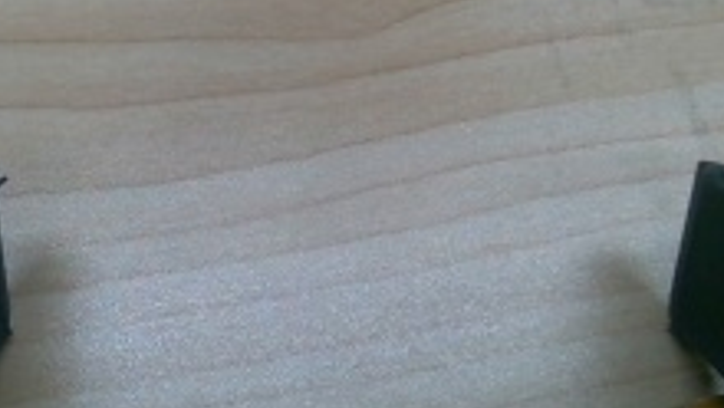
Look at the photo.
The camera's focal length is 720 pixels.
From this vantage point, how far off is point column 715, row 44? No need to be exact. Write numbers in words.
Five inches
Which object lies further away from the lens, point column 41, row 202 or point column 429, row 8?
Point column 429, row 8
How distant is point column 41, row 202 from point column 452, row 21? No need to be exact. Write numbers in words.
Three inches
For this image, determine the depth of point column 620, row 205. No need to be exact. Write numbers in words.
Four inches
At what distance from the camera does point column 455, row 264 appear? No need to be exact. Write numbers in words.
Four inches
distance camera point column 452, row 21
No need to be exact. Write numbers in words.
Five inches
